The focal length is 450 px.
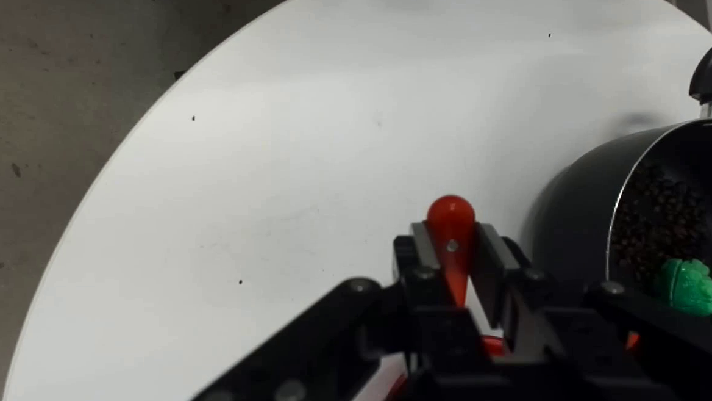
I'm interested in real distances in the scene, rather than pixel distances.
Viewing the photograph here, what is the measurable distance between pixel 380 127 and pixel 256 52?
115 mm

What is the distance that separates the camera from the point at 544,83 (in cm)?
42.4

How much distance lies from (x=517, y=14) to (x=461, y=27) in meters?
0.06

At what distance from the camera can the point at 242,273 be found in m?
0.34

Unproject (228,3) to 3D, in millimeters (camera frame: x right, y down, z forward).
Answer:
(-303, -470, 1081)

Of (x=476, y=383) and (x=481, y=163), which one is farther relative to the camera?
(x=481, y=163)

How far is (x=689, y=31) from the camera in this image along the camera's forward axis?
18.74 inches

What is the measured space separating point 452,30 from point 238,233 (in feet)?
0.84

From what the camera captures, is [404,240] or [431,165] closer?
[404,240]

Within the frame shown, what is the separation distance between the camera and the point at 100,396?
0.31 metres

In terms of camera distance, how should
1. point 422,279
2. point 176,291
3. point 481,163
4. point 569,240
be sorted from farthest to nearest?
point 481,163, point 569,240, point 176,291, point 422,279

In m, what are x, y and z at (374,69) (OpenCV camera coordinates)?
(0.016, -0.111, 0.380)

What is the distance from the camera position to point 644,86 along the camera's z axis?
0.46m

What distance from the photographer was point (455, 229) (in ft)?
0.52

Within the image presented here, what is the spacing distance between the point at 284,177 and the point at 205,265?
90 mm

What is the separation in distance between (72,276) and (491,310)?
295mm

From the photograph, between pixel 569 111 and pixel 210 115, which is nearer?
pixel 210 115

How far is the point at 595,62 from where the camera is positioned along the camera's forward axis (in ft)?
1.45

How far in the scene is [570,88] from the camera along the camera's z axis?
431mm

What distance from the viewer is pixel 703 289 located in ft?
1.32

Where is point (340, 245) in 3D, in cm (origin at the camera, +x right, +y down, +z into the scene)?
(-1.3, 3.6, 36.4)

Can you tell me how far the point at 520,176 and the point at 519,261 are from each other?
11.48 inches

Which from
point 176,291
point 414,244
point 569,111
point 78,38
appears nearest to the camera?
point 414,244
